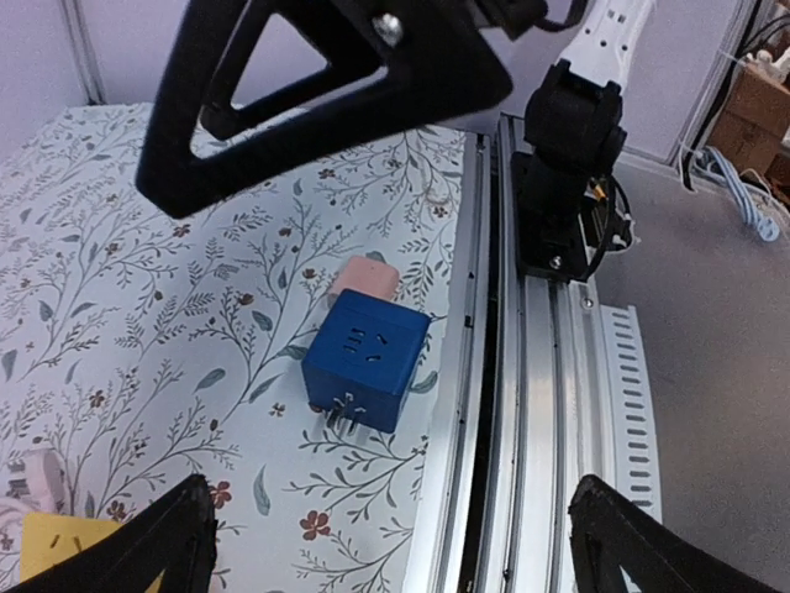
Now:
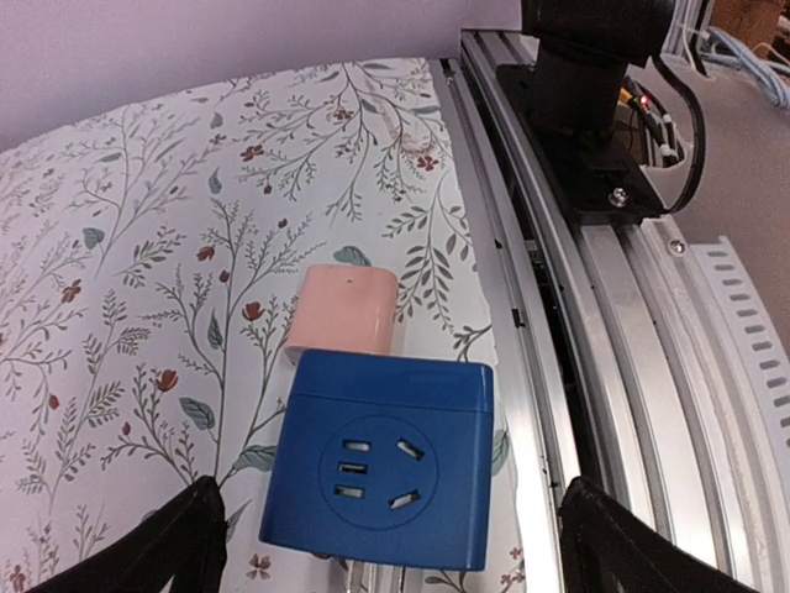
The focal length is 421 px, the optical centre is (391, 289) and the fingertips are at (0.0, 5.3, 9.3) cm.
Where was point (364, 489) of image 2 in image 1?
[356, 350]
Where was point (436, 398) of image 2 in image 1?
[399, 322]
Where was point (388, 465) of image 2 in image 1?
[370, 343]
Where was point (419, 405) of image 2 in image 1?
[391, 323]
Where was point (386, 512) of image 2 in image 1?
[364, 361]
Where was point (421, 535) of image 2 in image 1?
[376, 374]
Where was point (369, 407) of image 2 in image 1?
[368, 317]
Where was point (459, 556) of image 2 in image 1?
[390, 387]
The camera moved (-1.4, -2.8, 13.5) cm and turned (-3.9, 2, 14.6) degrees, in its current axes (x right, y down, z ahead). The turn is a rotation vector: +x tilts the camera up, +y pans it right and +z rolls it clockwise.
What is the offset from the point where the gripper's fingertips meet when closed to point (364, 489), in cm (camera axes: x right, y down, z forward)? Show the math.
In image 1: (356, 350)
Lens distortion: too large to triangulate
Estimated depth ≈ 9.9 cm
Right of the camera ≈ -0.7 cm
Down from the camera ≈ 5.1 cm
Offset = (right, down, depth) − fingertips = (-0.7, 5.1, 9.9) − (0.0, 5.3, 9.3) = (-0.7, -0.2, 0.6) cm
Would closing now pinch that exact spot? maybe
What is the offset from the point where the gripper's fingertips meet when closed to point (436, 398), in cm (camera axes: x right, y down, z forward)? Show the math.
In image 1: (399, 322)
Lens distortion: small
Without the rotation = (399, 322) rotated by (3.9, -2, -14.6) degrees = (389, 292)
Disparity in y = 292 − 398 = -106 px
Pixels from centre = 292 − 289 = 3 px
Depth = (focal length × move down − pixels from centre × move ahead) / disparity = (421 × (-2.8) − 3 × 13.5) / (-106) = (-1178.8 − 40.5) / (-106) = -1219.3 / (-106) = 11.5 cm
Right of the camera = (x − centre x) × depth / focal length = (436 − 391) × 11.5 / 421 = 1.2 cm
Down from the camera = (y − centre y) × depth / focal length = (398 − 289) × 11.5 / 421 = 3.0 cm
Offset = (right, down, depth) − fingertips = (1.2, 3.0, 11.5) − (0.0, 5.3, 9.3) = (1.2, -2.3, 2.2) cm
Would closing now pinch that exact spot? no
